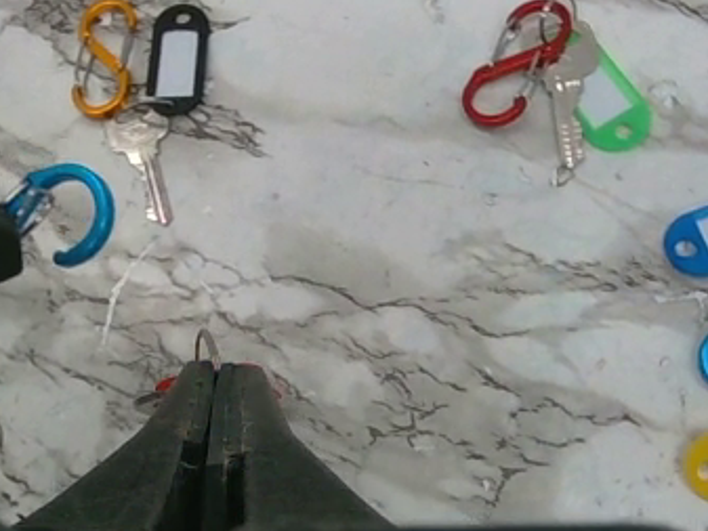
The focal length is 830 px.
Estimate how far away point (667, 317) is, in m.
0.255
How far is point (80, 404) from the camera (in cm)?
28.3
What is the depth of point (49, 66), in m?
0.327
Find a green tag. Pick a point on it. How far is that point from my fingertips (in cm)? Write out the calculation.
Where the fingertips would meet: pixel (220, 378), depth ~ 14.9 cm
Green tag: pixel (612, 110), depth ~ 27.6 cm
Forward = object depth - fingertip depth = 27.6 - 14.9 = 12.7 cm
Right of the fingertips ~ 12.6 cm
Down from the fingertips ~ -7.4 cm
Distance = sqrt(forward**2 + right**2 + down**2) = sqrt(12.7**2 + 12.6**2 + (-7.4)**2) = 19.4 cm
